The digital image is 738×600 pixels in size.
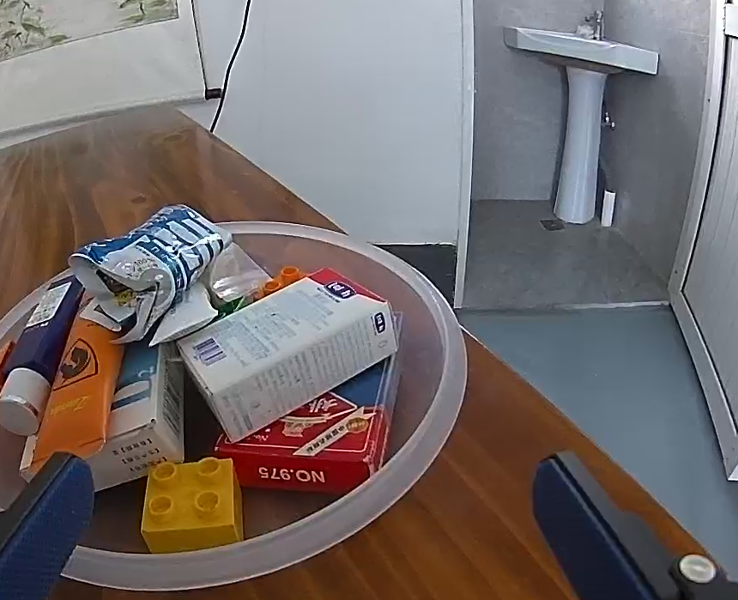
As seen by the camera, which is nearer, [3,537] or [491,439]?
[3,537]

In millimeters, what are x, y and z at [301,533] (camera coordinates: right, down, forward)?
(-18, 65, 136)

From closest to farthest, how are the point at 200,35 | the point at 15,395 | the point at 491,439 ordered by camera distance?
the point at 15,395
the point at 491,439
the point at 200,35

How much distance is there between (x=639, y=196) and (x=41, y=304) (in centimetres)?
211.4

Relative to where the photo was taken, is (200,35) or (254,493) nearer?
(254,493)

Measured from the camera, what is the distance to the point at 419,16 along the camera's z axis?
1.161m

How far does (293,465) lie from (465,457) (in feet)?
0.235

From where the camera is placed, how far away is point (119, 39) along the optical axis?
1141mm

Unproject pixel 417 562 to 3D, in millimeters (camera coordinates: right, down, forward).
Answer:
(18, 89, 165)

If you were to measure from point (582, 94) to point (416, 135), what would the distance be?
1034 mm

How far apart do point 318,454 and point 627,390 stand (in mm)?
1351

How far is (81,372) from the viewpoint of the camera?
172 millimetres

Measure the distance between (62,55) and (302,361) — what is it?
55.94 inches

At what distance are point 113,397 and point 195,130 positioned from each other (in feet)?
1.856

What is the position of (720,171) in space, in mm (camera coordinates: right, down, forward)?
(1007, -360, 1229)

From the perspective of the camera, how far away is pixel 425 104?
1.279 metres

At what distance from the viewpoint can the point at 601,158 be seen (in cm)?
208.1

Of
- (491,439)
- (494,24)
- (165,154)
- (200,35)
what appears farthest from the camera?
(494,24)

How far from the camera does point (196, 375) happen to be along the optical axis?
18.0 centimetres

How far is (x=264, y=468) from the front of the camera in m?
0.179

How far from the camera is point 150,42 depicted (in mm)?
1154

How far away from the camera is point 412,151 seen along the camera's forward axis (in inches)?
52.93

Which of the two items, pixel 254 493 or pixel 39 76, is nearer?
pixel 254 493
